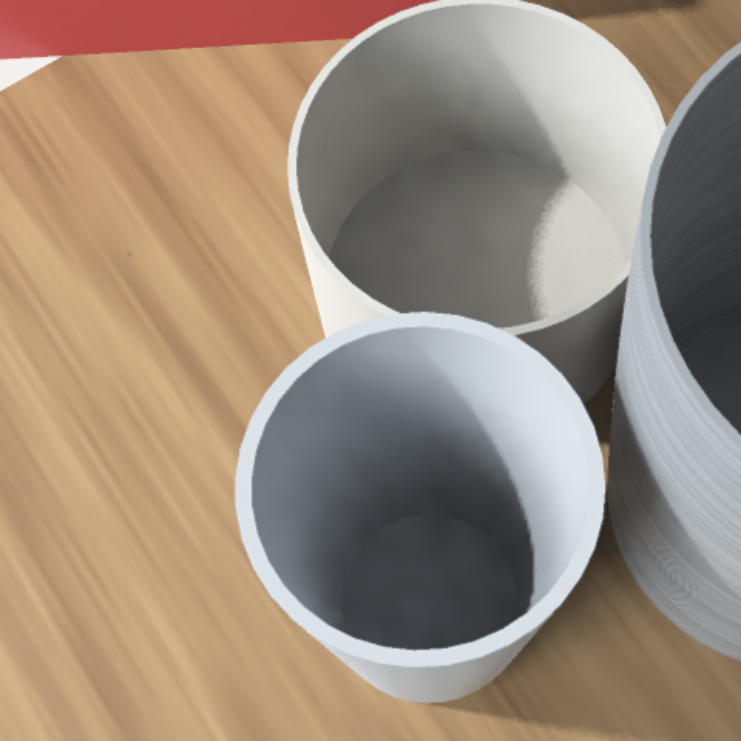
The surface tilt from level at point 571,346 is 89°.
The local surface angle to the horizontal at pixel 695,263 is 87°.
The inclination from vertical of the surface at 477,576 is 90°.
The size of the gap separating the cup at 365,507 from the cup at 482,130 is 0.8 cm.
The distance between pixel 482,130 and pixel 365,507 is 10.6 cm.
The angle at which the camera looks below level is 69°.
